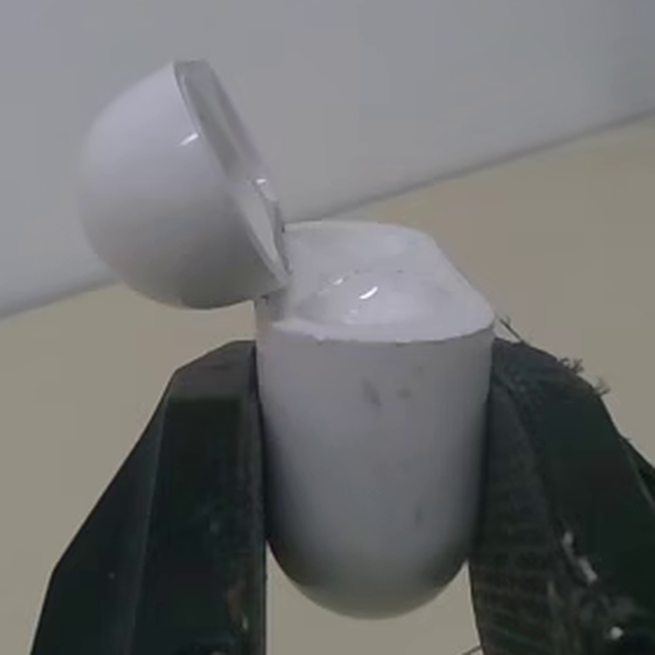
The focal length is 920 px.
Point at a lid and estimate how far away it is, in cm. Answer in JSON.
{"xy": [175, 189], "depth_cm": 7.1}
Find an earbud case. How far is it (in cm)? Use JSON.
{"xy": [374, 432], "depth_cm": 7.4}
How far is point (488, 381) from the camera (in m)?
0.080
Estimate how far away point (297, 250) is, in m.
0.085
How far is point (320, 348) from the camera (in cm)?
7.4
